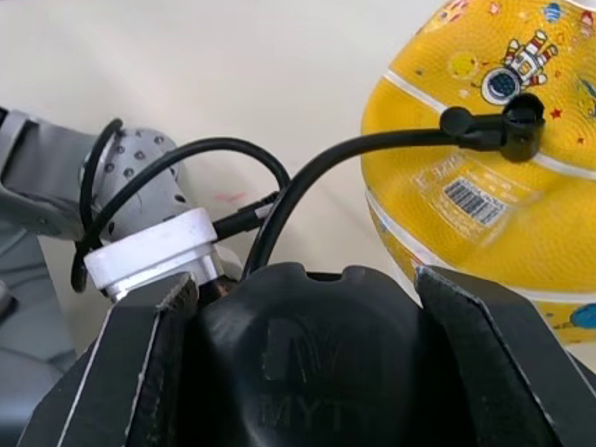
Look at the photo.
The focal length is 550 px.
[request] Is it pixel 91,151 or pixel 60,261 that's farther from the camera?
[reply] Pixel 60,261.
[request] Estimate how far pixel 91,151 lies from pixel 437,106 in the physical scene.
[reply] 17.8 cm.
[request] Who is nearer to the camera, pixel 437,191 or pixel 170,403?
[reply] Pixel 170,403.
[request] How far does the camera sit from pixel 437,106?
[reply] 27.0 cm.
